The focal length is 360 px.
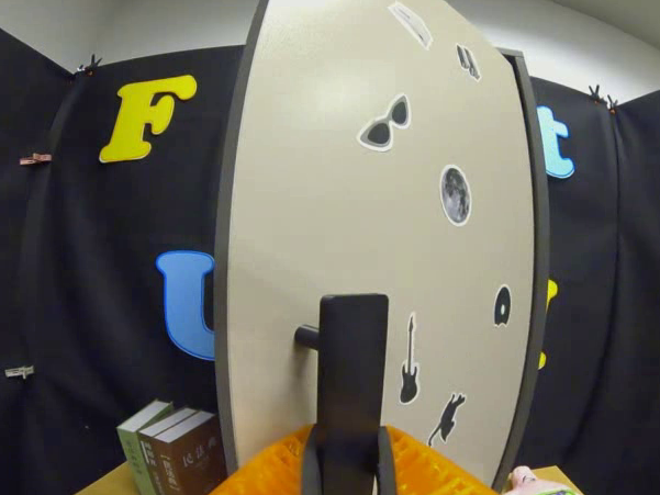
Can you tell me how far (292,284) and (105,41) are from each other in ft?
4.66

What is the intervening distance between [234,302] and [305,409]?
0.204 ft

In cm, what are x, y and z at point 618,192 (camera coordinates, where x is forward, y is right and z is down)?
(84.0, 91.5, -22.0)

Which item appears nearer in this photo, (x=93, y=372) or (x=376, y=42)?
(x=376, y=42)

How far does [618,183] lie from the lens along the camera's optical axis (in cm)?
84.2

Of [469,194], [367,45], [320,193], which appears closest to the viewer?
[320,193]

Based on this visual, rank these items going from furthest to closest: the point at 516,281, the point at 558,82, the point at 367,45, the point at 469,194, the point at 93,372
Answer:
the point at 558,82 → the point at 93,372 → the point at 516,281 → the point at 469,194 → the point at 367,45

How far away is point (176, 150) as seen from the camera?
785 mm

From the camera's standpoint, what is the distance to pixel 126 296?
2.470 feet

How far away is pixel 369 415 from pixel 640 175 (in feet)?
3.94

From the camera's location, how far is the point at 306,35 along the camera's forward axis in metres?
0.14

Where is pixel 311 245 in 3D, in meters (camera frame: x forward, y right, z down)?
(0.142, -0.008, -0.001)

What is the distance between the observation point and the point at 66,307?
0.74 m

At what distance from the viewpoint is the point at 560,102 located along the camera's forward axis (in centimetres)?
87.7

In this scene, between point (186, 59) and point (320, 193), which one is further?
point (186, 59)

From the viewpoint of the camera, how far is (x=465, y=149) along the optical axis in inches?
9.44

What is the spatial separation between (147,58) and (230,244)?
1094mm

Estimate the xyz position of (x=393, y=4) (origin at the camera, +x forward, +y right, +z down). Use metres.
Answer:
(0.204, 0.044, -0.209)

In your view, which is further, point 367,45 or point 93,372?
point 93,372

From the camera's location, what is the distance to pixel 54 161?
0.79 meters

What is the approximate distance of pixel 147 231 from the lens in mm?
768

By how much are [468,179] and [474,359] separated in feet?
0.51

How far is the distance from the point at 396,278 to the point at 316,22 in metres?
0.16
